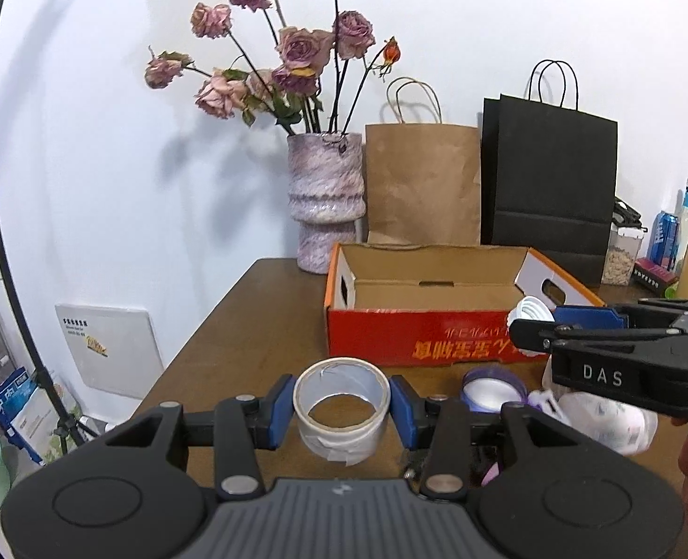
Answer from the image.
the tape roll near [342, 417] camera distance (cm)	29.1
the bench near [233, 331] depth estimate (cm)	42.8
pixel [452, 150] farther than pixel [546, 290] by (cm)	8.7
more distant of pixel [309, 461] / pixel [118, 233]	pixel [118, 233]
